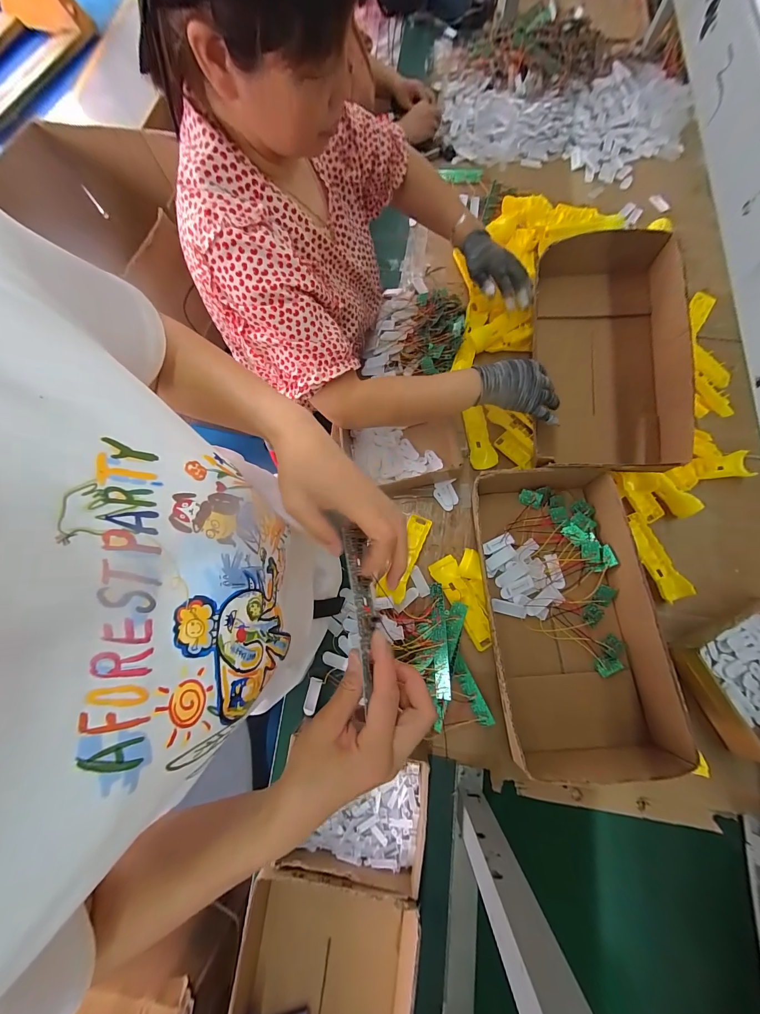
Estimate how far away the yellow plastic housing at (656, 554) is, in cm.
60.8
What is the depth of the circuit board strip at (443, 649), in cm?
55.0
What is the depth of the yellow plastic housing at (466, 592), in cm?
59.7
